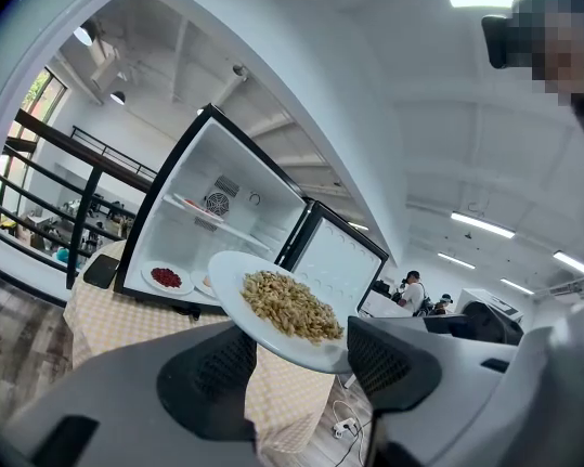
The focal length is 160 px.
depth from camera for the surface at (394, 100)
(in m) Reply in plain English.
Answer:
The surface at (394, 100) sits about 1.898 m away.
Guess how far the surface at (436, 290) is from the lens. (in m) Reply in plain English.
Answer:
Its depth is about 3.971 m.
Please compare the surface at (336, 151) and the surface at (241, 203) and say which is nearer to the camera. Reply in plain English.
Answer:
The surface at (241, 203) sits closer.
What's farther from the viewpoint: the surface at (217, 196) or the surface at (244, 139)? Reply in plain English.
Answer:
The surface at (217, 196) is the more distant one.
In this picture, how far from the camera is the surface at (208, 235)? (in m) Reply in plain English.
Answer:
I'd say 0.575 m.
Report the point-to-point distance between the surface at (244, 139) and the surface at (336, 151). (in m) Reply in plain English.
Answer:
Looks like 1.614 m.
